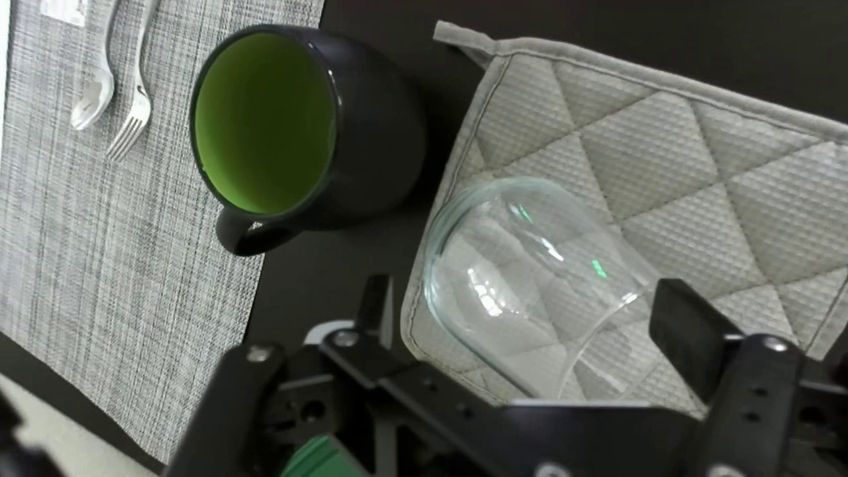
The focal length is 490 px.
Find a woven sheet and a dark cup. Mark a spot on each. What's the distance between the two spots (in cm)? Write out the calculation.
Woven sheet: at (128, 292), depth ≈ 43.2 cm
Dark cup: at (307, 116), depth ≈ 28.0 cm
Offset in the image plane ≈ 22.9 cm
Depth offset = 43.2 − 28.0 = 15.2 cm
Distance = √(offset in the image plane² + depth offset²) = √(22.9² + 15.2²) = 27.5 cm
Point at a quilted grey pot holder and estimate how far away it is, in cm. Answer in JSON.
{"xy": [707, 169], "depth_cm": 24.2}
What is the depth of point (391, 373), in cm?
9.6
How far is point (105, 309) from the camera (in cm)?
44.6
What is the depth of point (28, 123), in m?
0.462
